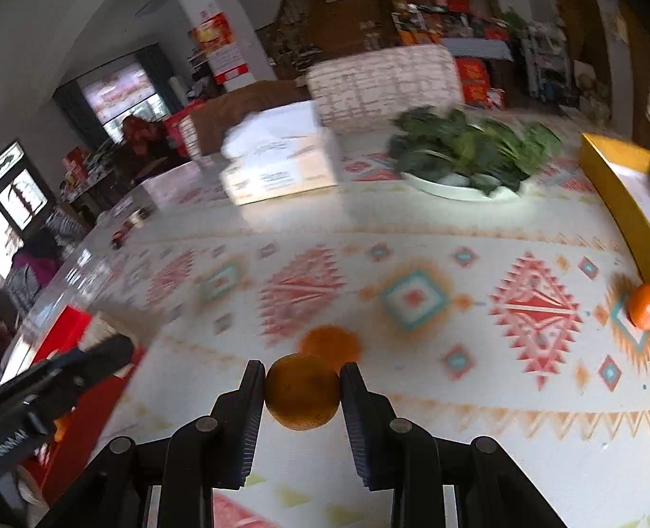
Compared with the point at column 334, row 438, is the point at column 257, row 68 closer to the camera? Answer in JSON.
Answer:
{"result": false}
